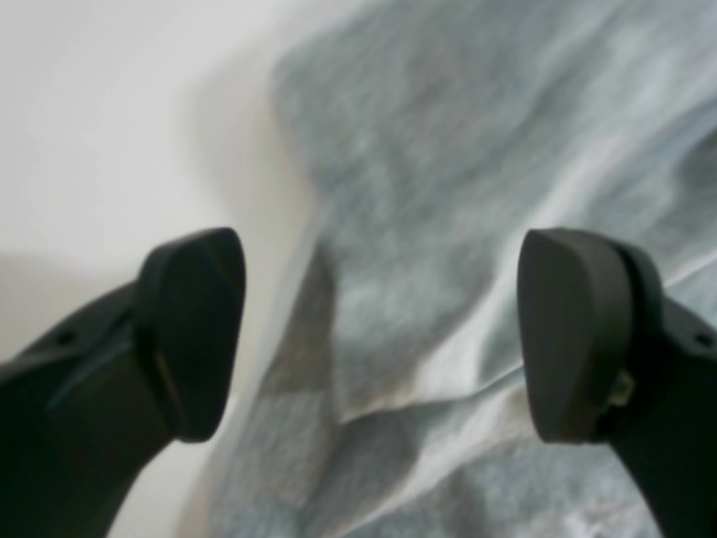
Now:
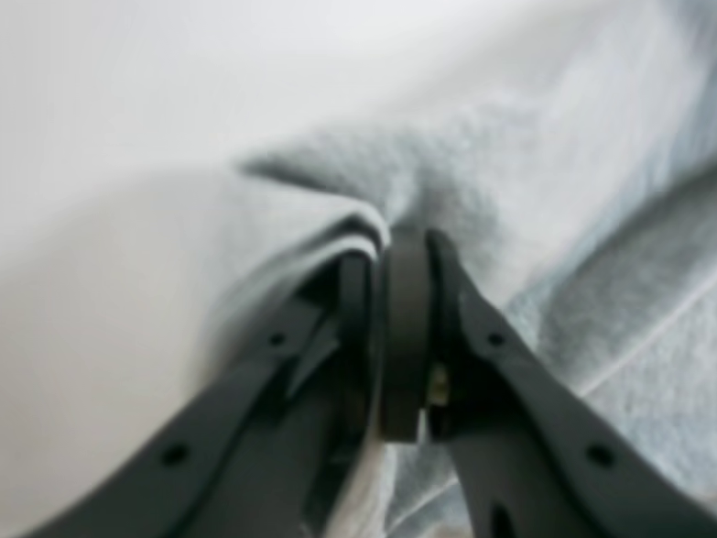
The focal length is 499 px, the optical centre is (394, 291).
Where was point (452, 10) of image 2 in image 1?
out of view
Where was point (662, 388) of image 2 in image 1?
out of view
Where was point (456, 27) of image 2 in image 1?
out of view
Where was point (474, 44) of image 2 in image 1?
out of view
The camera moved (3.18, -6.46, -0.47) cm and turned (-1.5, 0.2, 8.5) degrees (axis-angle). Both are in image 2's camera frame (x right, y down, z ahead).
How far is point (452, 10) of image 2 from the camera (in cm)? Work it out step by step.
Same point in image 1: out of view, so can't triangulate
Estimated depth ≈ 15.5 cm
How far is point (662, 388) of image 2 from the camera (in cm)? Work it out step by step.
Same point in image 1: out of view, so can't triangulate
Estimated depth ≈ 20.2 cm
